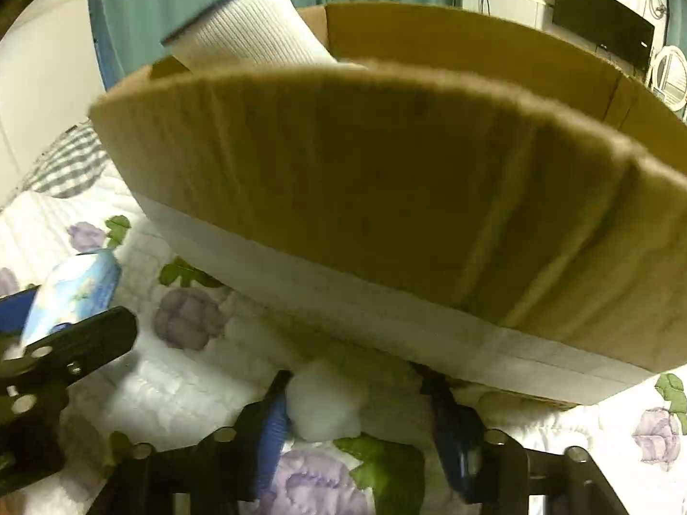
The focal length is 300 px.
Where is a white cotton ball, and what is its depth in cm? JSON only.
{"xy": [324, 400], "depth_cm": 10.1}
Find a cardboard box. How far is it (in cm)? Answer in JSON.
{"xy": [458, 222], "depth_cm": 4.3}
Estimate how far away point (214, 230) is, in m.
0.079
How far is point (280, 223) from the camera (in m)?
0.062
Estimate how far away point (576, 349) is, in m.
0.056
